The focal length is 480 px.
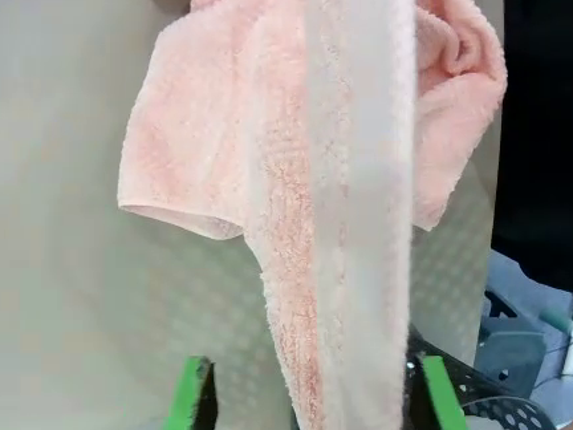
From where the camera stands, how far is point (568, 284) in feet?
1.611

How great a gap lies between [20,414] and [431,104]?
54.7 cm

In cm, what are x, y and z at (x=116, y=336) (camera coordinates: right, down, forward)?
(-17.4, 12.1, 45.6)

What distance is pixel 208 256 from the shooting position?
0.461 metres

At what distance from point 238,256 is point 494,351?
95.8 cm

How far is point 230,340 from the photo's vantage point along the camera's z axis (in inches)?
18.96

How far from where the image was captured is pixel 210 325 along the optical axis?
474mm

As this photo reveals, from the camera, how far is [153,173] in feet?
1.312

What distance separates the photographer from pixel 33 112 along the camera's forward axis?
1.311ft

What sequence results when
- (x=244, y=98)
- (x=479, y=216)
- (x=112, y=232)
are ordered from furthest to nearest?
1. (x=479, y=216)
2. (x=112, y=232)
3. (x=244, y=98)

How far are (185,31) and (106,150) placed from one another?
13.6cm

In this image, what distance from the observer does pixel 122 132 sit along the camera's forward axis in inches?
16.59

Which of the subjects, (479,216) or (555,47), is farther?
(479,216)

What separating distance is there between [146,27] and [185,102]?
0.318 feet

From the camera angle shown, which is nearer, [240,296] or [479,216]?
[240,296]

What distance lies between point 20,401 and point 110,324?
0.492 feet

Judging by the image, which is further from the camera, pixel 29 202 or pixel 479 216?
pixel 479 216

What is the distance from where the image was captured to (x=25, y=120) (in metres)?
0.399

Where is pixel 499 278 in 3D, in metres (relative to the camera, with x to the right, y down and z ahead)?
(0.779, 0.221, 1.629)

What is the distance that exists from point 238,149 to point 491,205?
307 mm

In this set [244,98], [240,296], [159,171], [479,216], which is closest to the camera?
[244,98]

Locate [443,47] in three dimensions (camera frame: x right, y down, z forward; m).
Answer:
(0.150, -0.165, 0.430)

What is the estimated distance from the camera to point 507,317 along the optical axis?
1.298 m
